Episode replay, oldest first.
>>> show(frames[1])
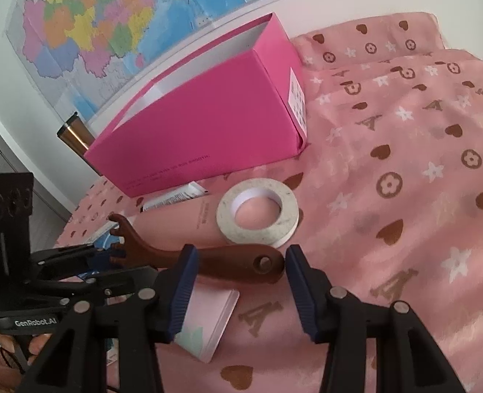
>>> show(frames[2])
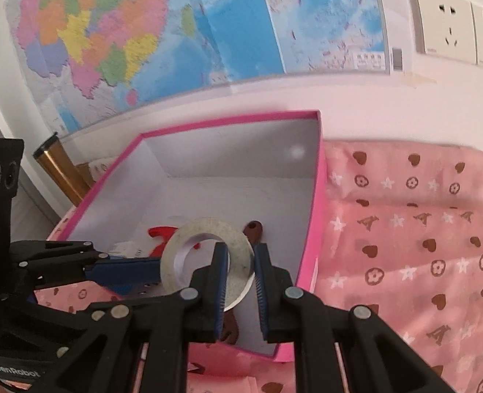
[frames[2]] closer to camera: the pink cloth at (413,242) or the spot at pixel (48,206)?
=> The nearer one is the pink cloth at (413,242).
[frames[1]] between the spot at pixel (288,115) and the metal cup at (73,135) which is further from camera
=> It would be the metal cup at (73,135).
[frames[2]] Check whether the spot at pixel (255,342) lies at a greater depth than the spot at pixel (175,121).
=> No
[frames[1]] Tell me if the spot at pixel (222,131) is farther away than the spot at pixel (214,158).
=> No
